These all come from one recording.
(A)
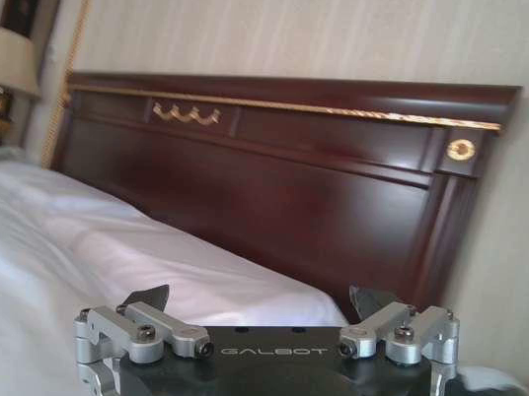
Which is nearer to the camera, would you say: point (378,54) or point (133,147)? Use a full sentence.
Comparing how far point (378,54) and point (133,147) are from the camera, the nearer is point (378,54).
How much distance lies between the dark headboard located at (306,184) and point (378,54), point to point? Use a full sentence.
The 3D distance between the dark headboard located at (306,184) and point (378,54) comes to 384 millimetres.
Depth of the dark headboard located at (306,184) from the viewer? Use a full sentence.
From the lens, the dark headboard located at (306,184) is about 1054 millimetres away.
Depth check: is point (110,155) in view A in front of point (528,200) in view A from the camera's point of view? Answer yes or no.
No
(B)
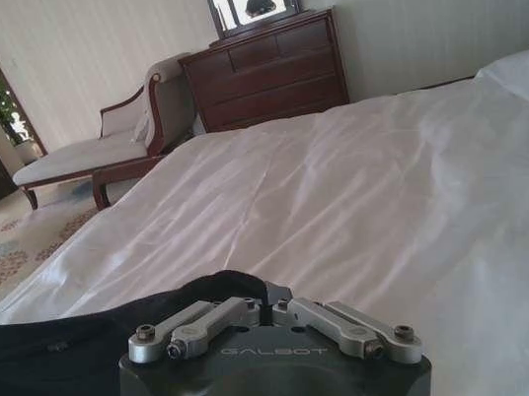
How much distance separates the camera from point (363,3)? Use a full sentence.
The estimated depth of point (363,3) from the camera is 2925 millimetres.
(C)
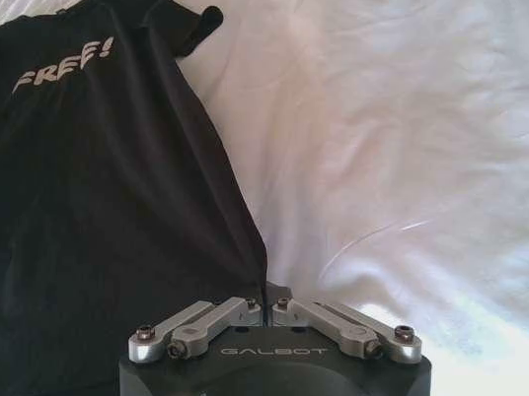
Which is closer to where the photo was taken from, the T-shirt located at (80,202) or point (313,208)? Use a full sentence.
Measured from the camera, the closer of the T-shirt located at (80,202) and point (313,208) is point (313,208).
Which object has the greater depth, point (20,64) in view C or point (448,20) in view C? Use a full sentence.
Depth comparison of point (20,64) in view C and point (448,20) in view C: the farther is point (20,64) in view C.
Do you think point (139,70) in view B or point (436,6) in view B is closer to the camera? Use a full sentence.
Weighing point (139,70) in view B against point (436,6) in view B for camera distance, the nearer is point (436,6) in view B.
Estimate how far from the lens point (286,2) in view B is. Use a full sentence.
The z-distance from the camera to point (286,2) in view B is 2976 millimetres.
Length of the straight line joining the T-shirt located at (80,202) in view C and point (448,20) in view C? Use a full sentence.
The T-shirt located at (80,202) in view C and point (448,20) in view C are 370 millimetres apart.
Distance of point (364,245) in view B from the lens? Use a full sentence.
Seen from the camera, point (364,245) in view B lies at a depth of 625 millimetres.
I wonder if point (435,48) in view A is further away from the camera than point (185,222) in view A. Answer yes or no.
No
